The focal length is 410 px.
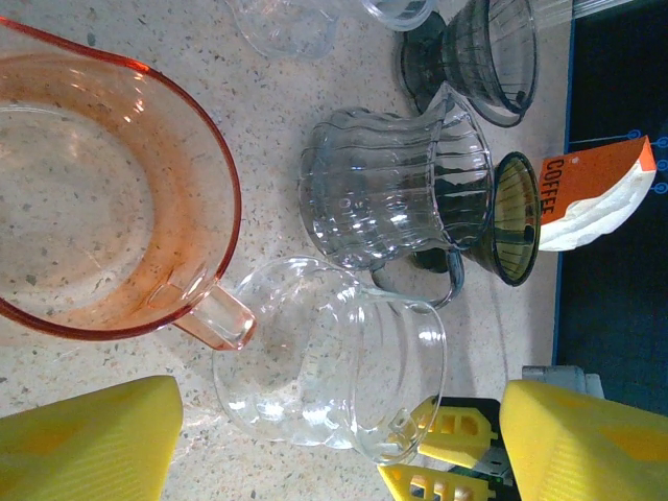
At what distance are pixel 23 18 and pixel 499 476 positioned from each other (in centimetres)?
29.7

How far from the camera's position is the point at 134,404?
0.07m

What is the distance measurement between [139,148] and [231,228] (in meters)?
0.09

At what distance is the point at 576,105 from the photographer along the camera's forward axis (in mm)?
732

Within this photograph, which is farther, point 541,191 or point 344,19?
point 541,191

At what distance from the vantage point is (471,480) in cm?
20.2

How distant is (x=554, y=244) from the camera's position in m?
0.57

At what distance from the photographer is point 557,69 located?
25.65 inches

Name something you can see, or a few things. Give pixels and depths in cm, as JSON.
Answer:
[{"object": "orange dripper", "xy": [94, 198], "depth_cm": 17.8}, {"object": "olive dripper", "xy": [519, 219], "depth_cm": 36.3}, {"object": "ribbed grey dripper", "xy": [488, 57], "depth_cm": 27.6}]

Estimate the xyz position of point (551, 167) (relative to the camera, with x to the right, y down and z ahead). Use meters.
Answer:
(0.317, -0.120, 0.588)

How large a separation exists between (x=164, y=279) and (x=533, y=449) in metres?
0.16

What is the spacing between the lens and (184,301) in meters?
0.13

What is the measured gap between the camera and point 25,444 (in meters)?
0.07

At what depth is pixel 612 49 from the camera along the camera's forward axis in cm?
69.8

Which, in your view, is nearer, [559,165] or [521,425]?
[521,425]

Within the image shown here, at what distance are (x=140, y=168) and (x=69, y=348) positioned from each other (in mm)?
86

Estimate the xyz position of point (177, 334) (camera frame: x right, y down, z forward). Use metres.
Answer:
(-0.080, 0.043, 0.208)

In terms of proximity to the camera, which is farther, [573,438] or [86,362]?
[86,362]
